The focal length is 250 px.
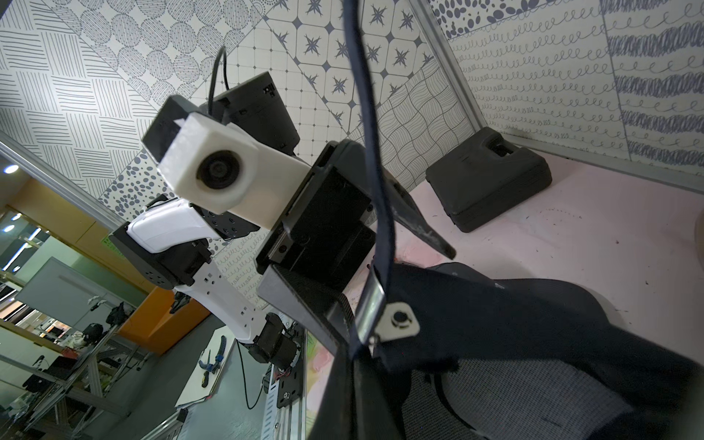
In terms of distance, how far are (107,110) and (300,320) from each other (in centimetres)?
82.7

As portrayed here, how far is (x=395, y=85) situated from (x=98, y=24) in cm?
72.0

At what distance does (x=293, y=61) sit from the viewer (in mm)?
645

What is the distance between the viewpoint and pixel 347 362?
83 mm

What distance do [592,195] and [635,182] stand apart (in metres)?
0.051

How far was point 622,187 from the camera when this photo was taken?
387 mm

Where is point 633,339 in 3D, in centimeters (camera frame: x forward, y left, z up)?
(8.9, -10.3, -4.2)

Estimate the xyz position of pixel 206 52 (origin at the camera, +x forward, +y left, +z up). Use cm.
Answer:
(60.9, 35.1, 37.5)

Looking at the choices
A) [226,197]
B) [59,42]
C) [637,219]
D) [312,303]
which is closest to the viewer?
[226,197]

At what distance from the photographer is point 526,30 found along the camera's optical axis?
43.3 cm

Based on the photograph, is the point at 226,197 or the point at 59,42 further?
the point at 59,42

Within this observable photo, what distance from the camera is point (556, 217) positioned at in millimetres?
424

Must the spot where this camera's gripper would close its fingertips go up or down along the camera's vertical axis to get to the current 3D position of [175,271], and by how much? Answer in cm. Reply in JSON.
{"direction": "down", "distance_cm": 3.7}

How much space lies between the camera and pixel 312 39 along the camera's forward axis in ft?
2.078

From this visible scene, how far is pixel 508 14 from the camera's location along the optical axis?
17.47 inches

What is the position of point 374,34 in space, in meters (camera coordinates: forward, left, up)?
(0.650, -0.068, 0.446)

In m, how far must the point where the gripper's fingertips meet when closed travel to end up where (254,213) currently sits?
0.103

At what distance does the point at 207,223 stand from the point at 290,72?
513 mm

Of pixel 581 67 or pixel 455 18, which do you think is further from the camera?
pixel 455 18

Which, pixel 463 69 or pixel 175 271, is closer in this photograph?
pixel 175 271

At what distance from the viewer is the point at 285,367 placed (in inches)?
23.45

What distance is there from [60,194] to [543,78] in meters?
1.190

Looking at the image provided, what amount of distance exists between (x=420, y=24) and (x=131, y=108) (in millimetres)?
783

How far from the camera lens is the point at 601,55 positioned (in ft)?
1.163

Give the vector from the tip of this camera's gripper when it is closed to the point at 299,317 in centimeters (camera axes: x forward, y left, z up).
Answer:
(3.9, 2.7, -0.1)

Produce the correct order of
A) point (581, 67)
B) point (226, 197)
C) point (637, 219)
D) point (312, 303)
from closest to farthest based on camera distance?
point (226, 197)
point (312, 303)
point (637, 219)
point (581, 67)

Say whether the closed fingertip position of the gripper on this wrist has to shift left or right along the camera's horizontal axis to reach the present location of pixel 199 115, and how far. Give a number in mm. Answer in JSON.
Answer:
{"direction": "left", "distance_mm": 65}
